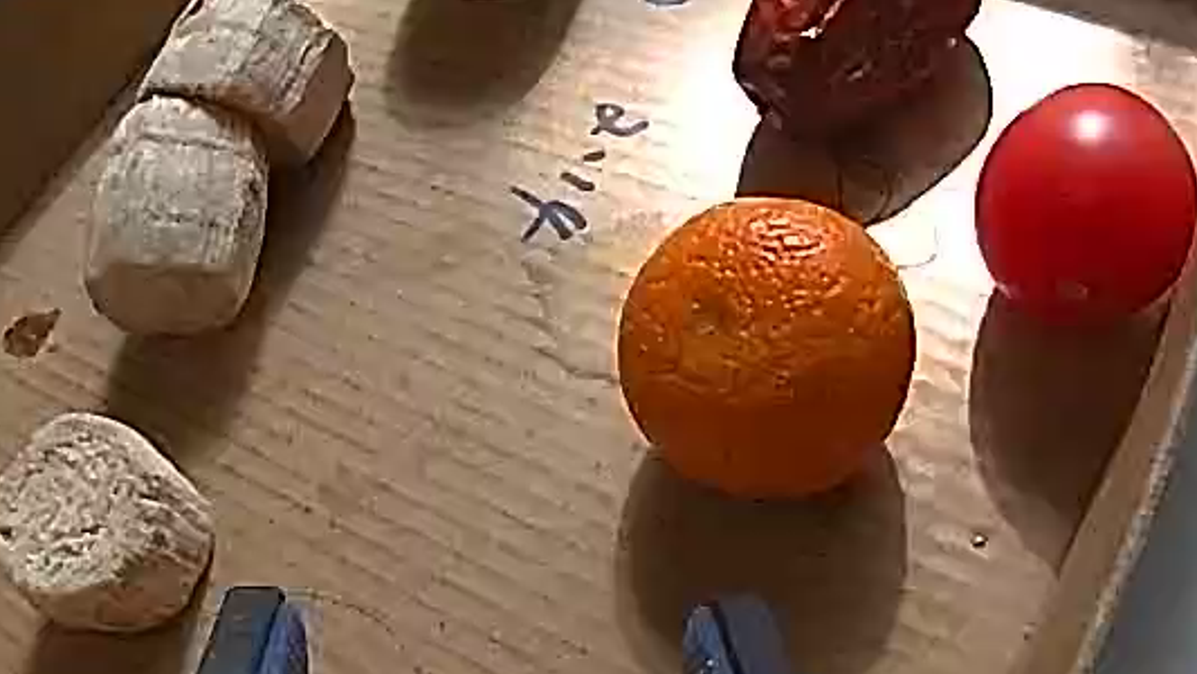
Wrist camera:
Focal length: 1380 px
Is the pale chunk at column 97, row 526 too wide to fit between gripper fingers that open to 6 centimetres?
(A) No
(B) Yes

A

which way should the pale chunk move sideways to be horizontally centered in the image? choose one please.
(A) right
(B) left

A

